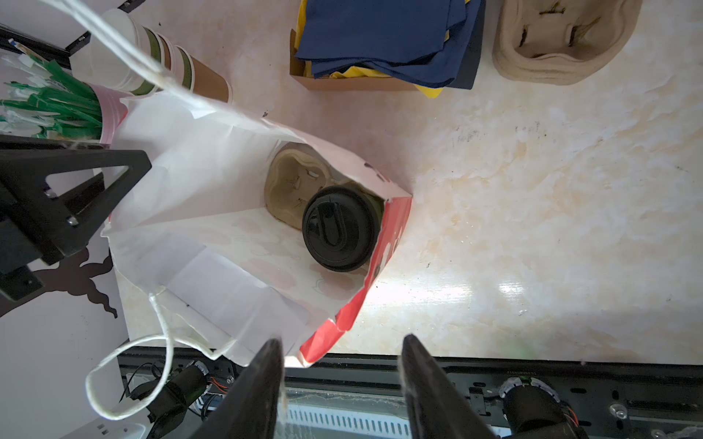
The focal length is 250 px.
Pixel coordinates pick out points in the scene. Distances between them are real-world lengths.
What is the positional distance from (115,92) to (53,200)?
0.307 meters

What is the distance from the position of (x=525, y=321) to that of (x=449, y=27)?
356mm

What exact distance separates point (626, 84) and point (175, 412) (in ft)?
2.600

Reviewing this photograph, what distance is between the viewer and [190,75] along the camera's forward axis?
368 millimetres

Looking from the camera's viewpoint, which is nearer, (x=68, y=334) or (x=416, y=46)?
(x=416, y=46)

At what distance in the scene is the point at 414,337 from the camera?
0.299ft

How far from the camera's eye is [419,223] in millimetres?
365

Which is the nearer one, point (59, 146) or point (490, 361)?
point (59, 146)

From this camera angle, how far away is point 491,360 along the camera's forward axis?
352 mm

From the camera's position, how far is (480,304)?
348 mm

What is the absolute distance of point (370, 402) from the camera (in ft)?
1.366

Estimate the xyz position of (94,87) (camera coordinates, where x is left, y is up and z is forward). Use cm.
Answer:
(35.3, 16.1, 35.1)

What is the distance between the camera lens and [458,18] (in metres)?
0.254

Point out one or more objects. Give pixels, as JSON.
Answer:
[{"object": "cardboard carrier", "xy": [293, 182]}]

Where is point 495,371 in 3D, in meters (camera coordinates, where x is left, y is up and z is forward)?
(-0.217, -0.216, 0.348)

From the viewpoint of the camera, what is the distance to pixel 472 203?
0.339 m

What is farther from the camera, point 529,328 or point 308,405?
point 308,405

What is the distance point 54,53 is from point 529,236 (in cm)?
109.4
